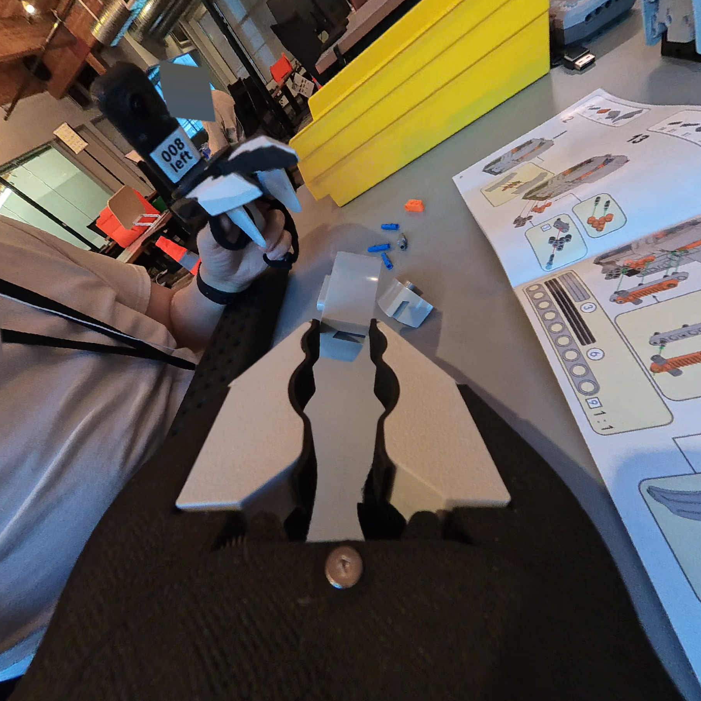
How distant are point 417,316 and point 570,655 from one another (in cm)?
18.9

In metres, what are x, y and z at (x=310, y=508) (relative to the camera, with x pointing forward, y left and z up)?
(0.184, 0.024, -0.092)

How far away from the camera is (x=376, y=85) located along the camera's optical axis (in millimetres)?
323

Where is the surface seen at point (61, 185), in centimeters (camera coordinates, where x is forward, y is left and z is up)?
(493.8, 461.7, 264.3)

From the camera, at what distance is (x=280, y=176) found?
24.1 centimetres

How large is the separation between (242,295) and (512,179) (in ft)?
1.002

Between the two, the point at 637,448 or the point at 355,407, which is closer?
the point at 637,448

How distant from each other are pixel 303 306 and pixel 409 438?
271 millimetres

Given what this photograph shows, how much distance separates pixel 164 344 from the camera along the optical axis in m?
0.385

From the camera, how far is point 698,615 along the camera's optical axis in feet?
0.296

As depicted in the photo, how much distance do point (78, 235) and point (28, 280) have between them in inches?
171.50

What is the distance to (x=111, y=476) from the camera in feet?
0.859

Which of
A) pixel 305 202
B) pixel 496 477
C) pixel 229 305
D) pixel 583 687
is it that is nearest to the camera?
pixel 583 687

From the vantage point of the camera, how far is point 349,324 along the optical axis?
5.80 inches

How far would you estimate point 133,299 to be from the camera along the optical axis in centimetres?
41.7

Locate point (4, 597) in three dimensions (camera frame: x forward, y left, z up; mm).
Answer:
(214, 237, -169)

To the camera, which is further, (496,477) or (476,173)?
(476,173)

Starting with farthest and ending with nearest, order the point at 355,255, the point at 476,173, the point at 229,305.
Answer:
the point at 229,305 > the point at 476,173 > the point at 355,255

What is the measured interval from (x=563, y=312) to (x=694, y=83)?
0.207m

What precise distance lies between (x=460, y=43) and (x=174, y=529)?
434 mm

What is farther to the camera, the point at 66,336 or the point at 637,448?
the point at 66,336

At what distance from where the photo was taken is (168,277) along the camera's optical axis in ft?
12.980

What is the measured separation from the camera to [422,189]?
33.3cm
